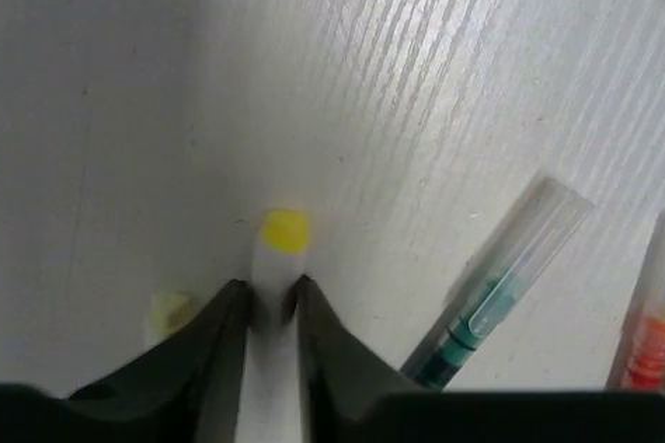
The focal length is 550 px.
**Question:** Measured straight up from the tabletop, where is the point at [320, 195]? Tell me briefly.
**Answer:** The point at [320, 195] is 0.0 inches above the tabletop.

